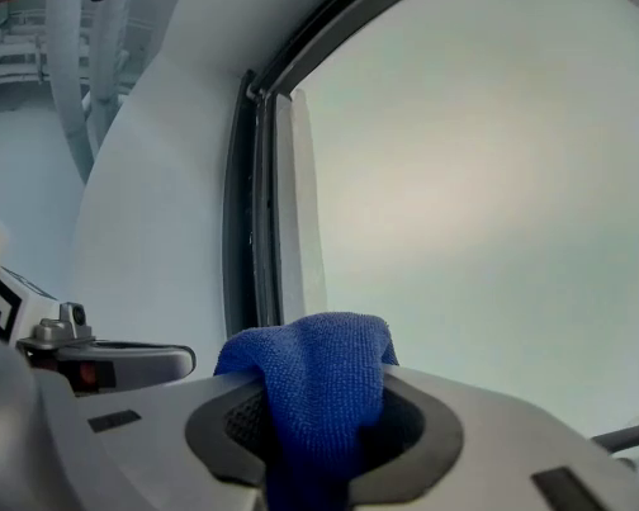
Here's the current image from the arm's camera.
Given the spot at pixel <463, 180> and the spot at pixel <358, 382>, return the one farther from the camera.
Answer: The spot at pixel <463, 180>.
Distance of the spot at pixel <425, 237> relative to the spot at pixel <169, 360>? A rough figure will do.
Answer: 268 mm.
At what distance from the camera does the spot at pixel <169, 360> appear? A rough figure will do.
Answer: 115 mm.
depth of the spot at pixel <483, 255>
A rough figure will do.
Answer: 150 mm.
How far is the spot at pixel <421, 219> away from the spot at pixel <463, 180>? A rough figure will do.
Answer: 62 mm.
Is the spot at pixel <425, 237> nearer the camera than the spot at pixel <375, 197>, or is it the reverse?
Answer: The spot at pixel <425, 237>.
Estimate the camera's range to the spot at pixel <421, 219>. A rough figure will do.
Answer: 199 mm.
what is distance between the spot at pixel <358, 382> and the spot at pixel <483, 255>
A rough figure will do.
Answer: 171 mm.
